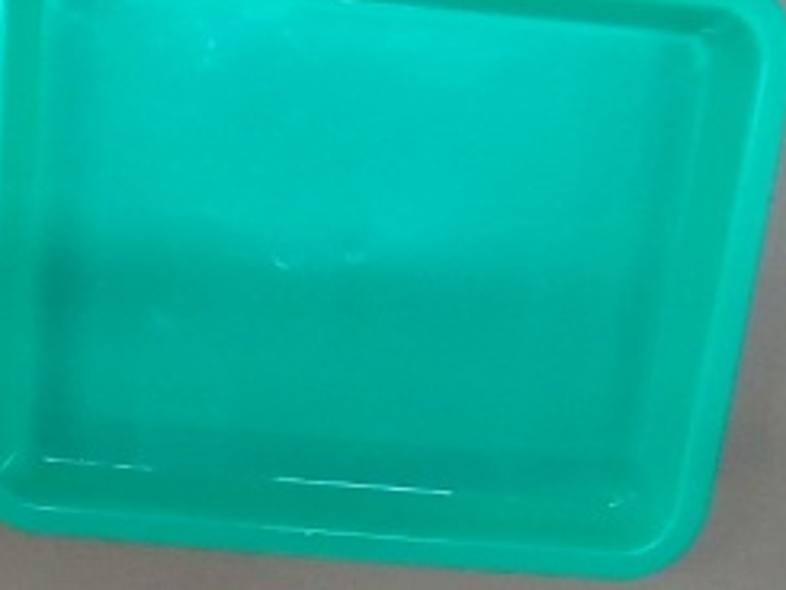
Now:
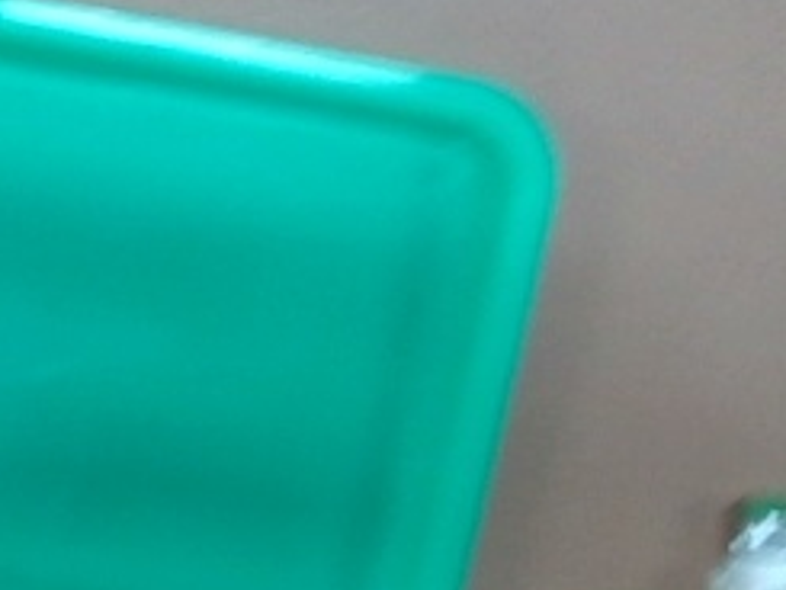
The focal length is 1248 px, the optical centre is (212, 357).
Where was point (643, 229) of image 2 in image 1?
out of view
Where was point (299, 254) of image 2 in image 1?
[566, 140]
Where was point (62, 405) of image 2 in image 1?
[365, 288]
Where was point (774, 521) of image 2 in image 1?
out of view
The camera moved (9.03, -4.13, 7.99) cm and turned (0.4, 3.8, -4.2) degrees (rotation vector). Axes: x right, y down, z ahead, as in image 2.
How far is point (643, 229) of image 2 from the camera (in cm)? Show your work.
Same point in image 1: out of view, so can't triangulate
Depth by eye ≈ 47.0 cm
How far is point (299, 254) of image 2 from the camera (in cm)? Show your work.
Same point in image 1: (566, 140)
Lens distortion: small
Corrected for the turn = (566, 140) rotated by (-0.4, -3.8, 4.2) degrees = (492, 176)
Shift in x = 492 − 299 = 193 px
Pixels from centre = 492 − 212 = 280 px
Depth = (focal length × move right − pixels from centre × move ahead) / shift = (1248 × 9.03 − 280 × 7.99) / 193 = (11269.44 − 2237.2) / 193 = 9032.24 / 193 = 46.8 cm
